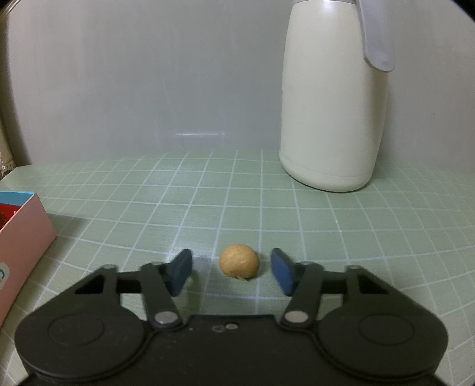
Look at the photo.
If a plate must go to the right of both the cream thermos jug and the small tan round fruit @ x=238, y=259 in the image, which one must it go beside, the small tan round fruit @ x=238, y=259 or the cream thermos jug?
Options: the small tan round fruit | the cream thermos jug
the cream thermos jug
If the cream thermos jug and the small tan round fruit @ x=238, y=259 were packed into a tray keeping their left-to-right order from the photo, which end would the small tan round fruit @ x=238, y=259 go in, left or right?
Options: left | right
left
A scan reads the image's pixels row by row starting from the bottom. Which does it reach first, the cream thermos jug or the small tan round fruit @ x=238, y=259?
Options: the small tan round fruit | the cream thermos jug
the small tan round fruit
